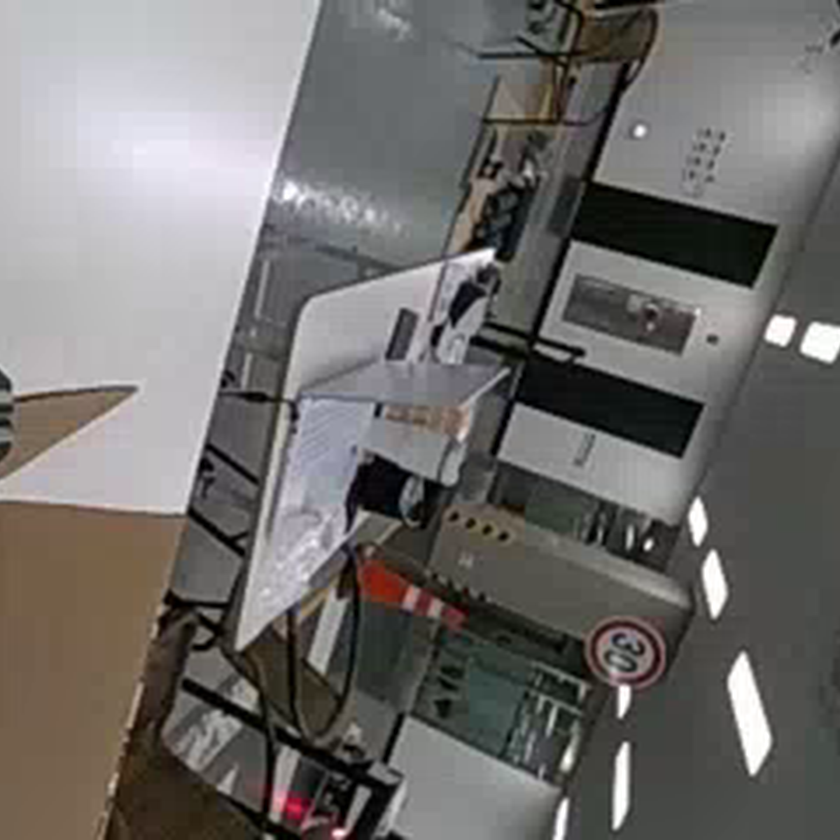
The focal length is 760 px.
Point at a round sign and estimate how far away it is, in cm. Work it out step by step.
Position in the image: (628, 645)
Edges: (589, 654), (666, 654)
Size in pixels = 666 - 589 = 77 px
Real size ≈ 44.3 cm
Distance from the camera = focal length * real size / size in pixels = 760 * 44.3 / 77 = 437.2 cm
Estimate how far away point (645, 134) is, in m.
9.196
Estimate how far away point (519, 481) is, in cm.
1056.4
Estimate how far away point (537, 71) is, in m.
4.922
